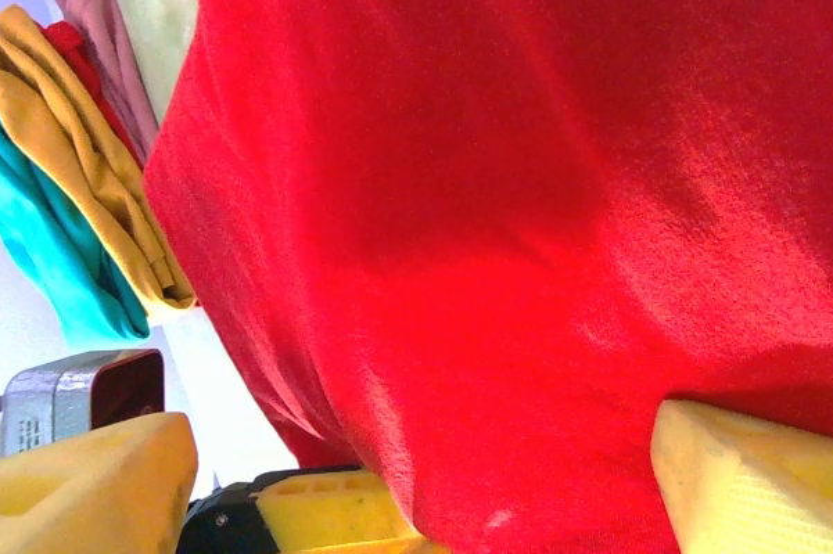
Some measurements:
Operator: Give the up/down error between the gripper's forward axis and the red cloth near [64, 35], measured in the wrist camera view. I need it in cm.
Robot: Moving 4.0 cm up aligns it.
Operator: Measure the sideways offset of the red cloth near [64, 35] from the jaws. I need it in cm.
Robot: Something like 21.4 cm to the left.
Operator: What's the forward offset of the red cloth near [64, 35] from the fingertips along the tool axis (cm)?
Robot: Around 27.2 cm to go.
